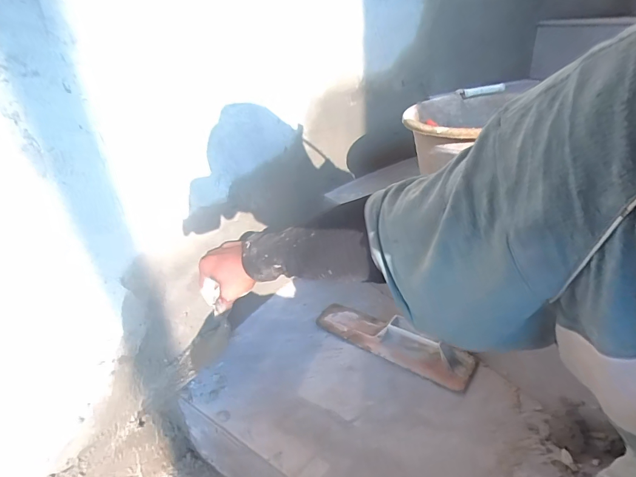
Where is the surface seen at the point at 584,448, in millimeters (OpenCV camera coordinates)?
(336, 265, 476)

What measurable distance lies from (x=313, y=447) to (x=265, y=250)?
27.6 centimetres

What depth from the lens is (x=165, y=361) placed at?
23.24 inches

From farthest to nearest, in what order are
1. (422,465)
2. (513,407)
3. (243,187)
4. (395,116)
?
1. (395,116)
2. (243,187)
3. (513,407)
4. (422,465)

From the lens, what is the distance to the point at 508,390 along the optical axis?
55.9 cm

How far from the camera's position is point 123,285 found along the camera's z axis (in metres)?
0.500

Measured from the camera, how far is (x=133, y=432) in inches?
21.68

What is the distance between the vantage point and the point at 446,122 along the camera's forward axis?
0.765 metres

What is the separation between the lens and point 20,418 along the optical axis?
40.4 cm

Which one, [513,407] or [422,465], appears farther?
[513,407]

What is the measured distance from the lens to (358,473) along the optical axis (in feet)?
1.575

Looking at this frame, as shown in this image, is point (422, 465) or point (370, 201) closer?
point (370, 201)

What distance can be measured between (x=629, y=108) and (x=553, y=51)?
151.1 cm

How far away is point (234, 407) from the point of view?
22.43 inches

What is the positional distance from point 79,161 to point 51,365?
23.5cm

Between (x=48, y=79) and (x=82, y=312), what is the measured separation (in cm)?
26.4

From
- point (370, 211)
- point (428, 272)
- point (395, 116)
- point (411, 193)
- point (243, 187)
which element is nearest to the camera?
point (428, 272)

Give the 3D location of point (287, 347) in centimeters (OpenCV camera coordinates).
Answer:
(-5.3, 19.4, 67.0)

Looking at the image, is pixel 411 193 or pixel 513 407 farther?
pixel 513 407

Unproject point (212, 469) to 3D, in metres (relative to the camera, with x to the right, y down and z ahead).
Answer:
(-0.175, 0.385, 0.628)

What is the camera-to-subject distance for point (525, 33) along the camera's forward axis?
1272 millimetres

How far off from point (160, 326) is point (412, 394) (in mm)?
396

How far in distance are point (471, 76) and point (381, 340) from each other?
93.8 centimetres
